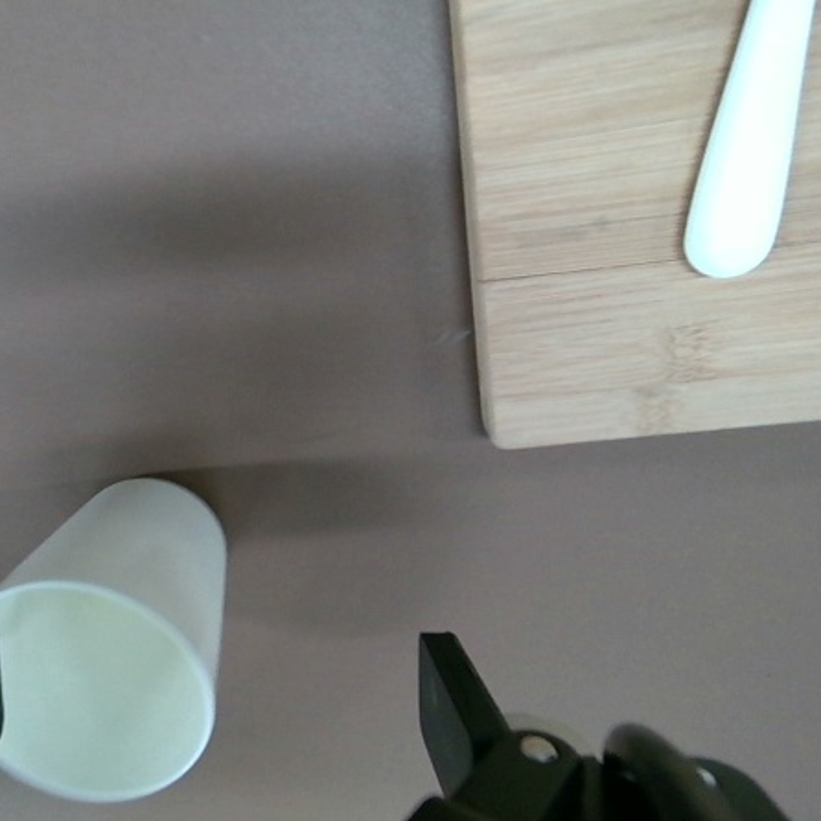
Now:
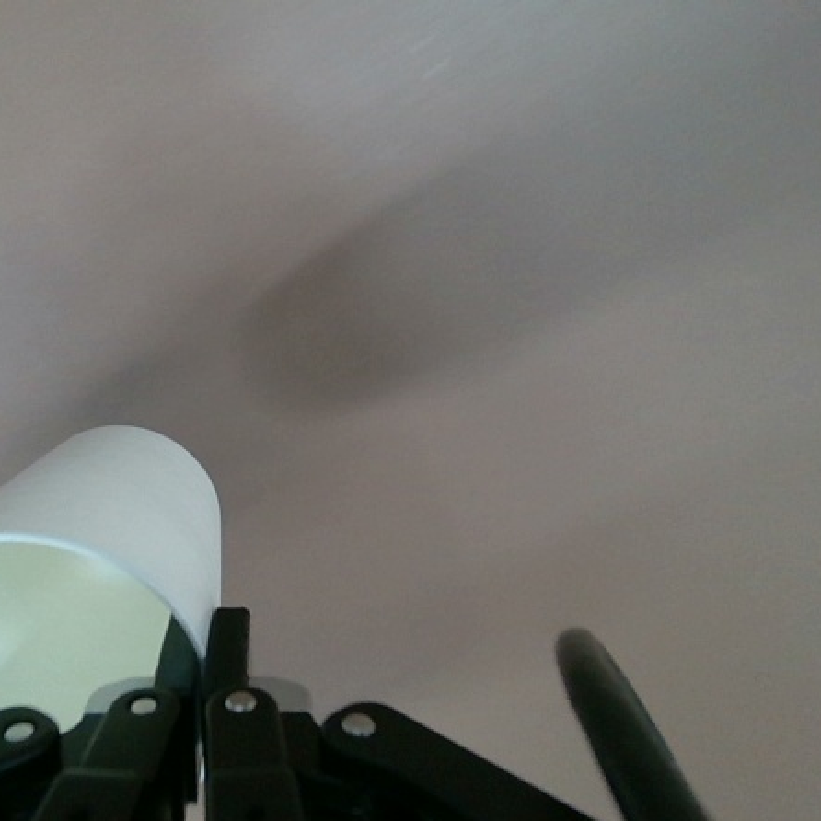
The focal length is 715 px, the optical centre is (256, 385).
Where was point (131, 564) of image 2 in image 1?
moved
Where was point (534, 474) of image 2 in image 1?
out of view
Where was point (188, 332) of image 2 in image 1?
out of view
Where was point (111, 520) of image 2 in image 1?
moved
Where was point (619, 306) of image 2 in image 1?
out of view
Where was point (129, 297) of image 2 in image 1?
out of view
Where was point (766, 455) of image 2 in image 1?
out of view
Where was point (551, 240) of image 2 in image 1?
out of view
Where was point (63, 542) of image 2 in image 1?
moved
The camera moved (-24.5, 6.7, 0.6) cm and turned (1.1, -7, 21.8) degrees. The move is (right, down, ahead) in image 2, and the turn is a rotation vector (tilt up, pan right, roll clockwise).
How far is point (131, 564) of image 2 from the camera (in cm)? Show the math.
In image 1: it moved, so can't triangulate
Estimated depth ~ 13.4 cm
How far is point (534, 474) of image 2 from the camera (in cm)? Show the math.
In image 1: out of view, so can't triangulate
Estimated depth ~ 29.4 cm
